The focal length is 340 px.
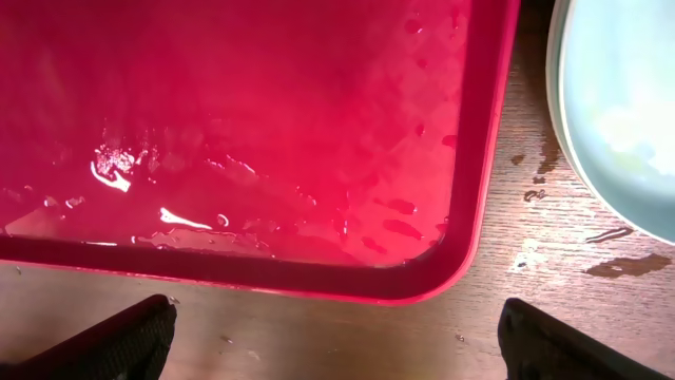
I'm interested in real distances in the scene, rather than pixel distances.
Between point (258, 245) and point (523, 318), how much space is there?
16.3 cm

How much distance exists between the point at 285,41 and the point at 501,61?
93 millimetres

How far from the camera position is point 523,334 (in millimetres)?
83

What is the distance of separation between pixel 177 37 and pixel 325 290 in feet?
0.515

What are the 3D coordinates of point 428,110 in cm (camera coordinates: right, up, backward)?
(4.3, 3.6, -15.7)

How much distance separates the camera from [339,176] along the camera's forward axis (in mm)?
182

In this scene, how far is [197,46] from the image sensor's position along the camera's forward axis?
0.544ft

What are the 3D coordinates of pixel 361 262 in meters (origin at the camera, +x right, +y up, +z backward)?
(0.016, -0.044, -0.206)

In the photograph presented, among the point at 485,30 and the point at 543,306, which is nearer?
the point at 485,30

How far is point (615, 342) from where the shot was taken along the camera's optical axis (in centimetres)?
19.4

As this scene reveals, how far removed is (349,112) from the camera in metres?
0.165

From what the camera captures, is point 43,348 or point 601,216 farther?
point 43,348

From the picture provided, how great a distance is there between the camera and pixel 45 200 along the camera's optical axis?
238 millimetres

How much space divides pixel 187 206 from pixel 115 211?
58mm

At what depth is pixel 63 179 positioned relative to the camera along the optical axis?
22.5 cm

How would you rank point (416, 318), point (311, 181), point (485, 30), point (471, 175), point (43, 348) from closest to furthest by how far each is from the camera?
point (485, 30) → point (471, 175) → point (311, 181) → point (416, 318) → point (43, 348)

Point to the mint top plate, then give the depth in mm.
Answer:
[622, 95], 130 mm

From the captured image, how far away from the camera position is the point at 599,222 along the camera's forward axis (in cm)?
16.5
